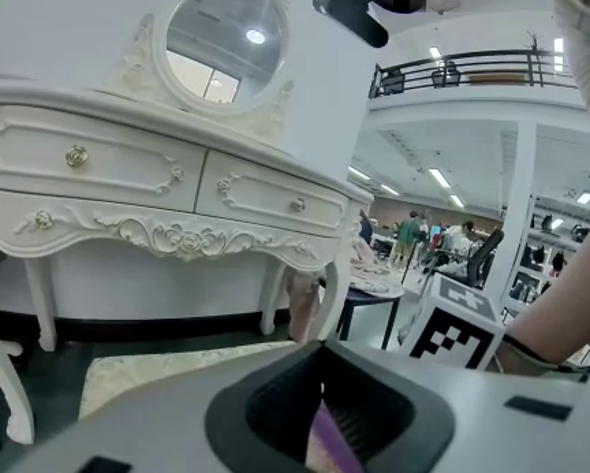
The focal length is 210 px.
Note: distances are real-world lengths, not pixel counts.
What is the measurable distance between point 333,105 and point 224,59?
0.55 meters

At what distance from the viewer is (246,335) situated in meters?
0.95

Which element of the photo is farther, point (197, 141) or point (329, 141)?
point (329, 141)

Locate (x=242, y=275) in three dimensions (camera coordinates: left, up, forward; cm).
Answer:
(24.3, -17.8, 93.2)

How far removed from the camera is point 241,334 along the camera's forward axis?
94.6cm

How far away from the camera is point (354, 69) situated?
0.93 metres

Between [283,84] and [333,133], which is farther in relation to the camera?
[333,133]

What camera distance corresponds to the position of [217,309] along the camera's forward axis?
89.7 cm

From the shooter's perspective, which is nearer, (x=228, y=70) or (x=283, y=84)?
(x=228, y=70)

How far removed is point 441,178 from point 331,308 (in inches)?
197.33

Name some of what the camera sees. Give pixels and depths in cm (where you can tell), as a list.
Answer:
- oval mirror (219,41)
- white carved dressing table (139,183): 29.5 cm

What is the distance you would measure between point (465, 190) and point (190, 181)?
6.31m

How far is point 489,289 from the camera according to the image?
5.203ft

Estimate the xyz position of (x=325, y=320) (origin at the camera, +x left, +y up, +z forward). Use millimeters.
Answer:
(-100, -285, 659)

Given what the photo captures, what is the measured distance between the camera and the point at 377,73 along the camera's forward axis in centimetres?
304.7

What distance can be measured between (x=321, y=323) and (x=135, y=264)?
2.295 ft

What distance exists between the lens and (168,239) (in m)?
0.34

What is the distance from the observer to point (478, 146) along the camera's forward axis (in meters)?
2.42
